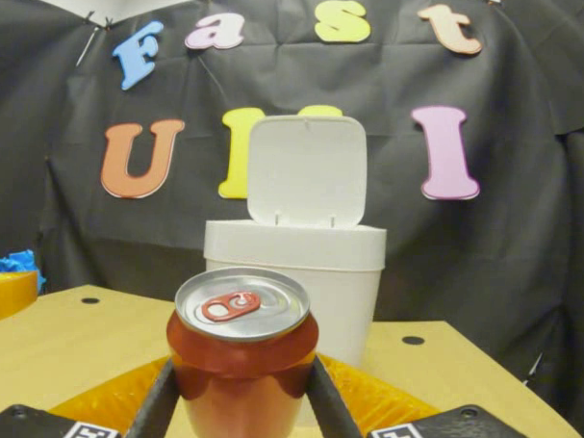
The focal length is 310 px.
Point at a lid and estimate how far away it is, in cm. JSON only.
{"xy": [305, 147], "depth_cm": 47.2}
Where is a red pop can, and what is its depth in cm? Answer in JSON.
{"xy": [241, 325], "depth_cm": 10.3}
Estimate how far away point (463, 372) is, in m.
0.405
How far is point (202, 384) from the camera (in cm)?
10.2
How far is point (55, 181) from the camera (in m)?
1.004
